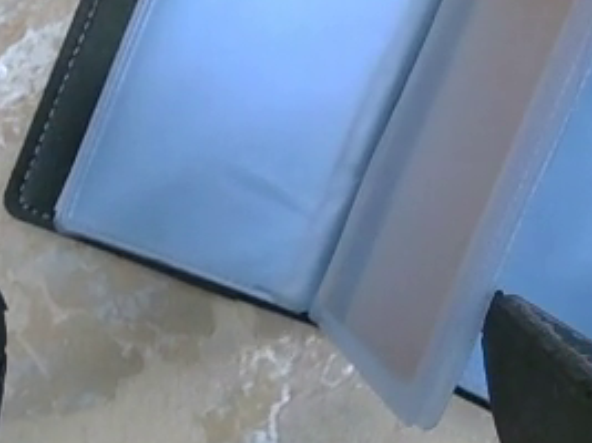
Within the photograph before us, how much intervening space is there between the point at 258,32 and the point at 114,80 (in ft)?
0.108

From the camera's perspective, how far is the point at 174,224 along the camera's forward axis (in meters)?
0.191

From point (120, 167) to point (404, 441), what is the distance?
99 mm

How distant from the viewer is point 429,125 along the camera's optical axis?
0.173 metres

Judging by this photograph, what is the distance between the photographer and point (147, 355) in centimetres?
20.6

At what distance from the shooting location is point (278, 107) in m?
0.189

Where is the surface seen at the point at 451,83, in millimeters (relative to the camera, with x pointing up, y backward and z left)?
(28, -170, -31)

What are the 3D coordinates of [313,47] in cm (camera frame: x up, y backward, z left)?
(3.8, -18.8, -0.4)

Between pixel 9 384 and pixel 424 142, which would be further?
pixel 9 384

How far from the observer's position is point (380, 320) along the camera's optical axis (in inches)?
6.60

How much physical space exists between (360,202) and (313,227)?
0.47 inches

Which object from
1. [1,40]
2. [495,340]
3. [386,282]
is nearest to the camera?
[495,340]

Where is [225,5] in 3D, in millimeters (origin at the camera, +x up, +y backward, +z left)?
(47, -184, 15)

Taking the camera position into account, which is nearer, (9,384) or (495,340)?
(495,340)

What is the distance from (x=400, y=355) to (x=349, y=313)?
0.028m

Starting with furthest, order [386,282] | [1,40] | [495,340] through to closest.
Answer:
[1,40]
[386,282]
[495,340]

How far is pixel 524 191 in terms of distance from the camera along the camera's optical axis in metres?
0.137

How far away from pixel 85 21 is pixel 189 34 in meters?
0.023

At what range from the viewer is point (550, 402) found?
11.4 cm

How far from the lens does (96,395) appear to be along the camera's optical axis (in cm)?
20.6

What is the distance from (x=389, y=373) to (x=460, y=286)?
0.025 metres

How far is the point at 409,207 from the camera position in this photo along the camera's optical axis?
16.9 cm

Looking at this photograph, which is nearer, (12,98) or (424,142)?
(424,142)
